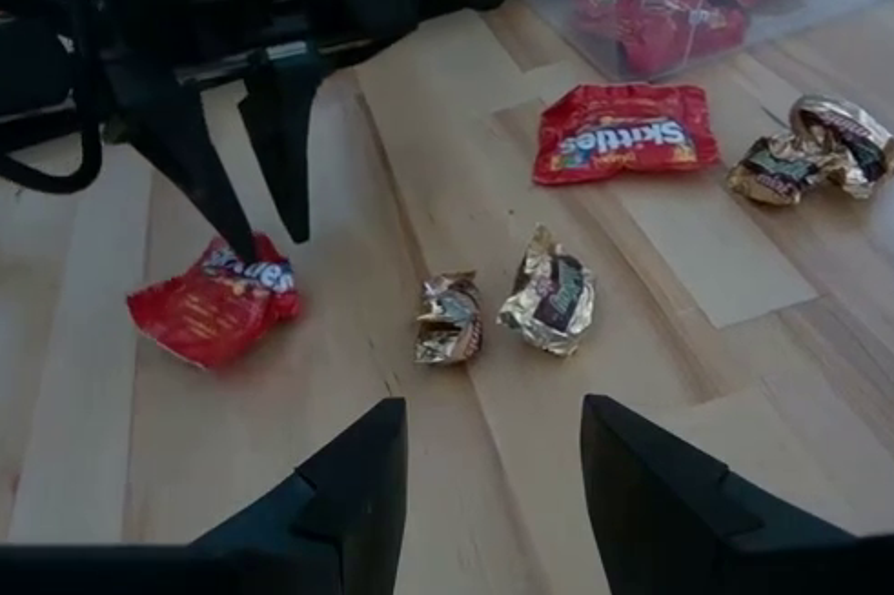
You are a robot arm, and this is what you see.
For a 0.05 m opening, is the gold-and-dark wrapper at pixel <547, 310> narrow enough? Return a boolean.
true

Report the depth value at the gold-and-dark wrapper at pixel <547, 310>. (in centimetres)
Looks like 21.8 cm.

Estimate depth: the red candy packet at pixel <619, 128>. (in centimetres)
It's roughly 28.4 cm from the lens.

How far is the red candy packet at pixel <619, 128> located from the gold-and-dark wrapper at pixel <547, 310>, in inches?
About 4.8 in apart.

